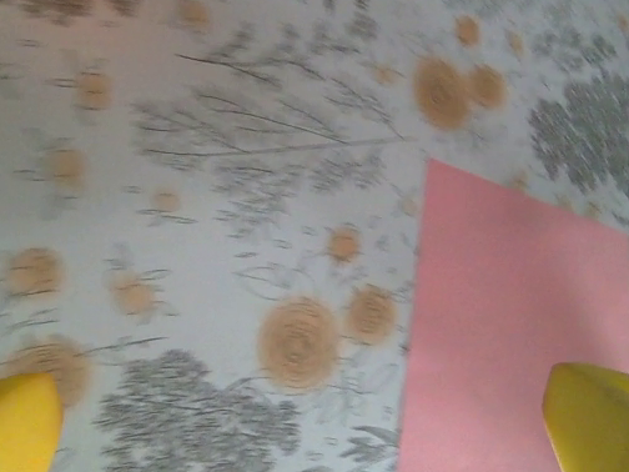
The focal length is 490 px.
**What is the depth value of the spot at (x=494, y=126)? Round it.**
Approx. 31 cm

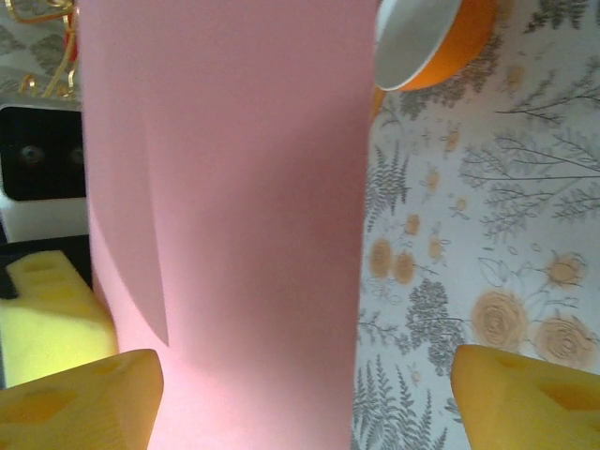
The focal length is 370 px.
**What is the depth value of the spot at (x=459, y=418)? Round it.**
Approx. 25 cm

